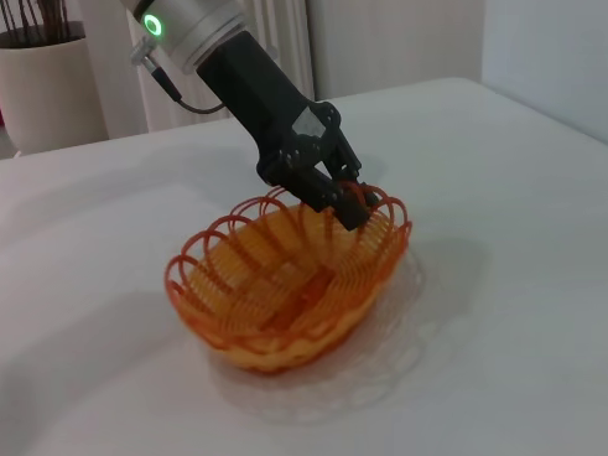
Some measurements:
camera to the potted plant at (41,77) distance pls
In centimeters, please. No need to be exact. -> 187 cm from the camera.
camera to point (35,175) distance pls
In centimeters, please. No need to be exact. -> 70 cm from the camera.
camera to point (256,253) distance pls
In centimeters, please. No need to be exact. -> 51 cm from the camera.
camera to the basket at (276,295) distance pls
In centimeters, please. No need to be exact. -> 49 cm from the camera.
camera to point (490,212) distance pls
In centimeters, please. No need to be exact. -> 56 cm from the camera.
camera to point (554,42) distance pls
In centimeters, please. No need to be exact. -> 72 cm from the camera.
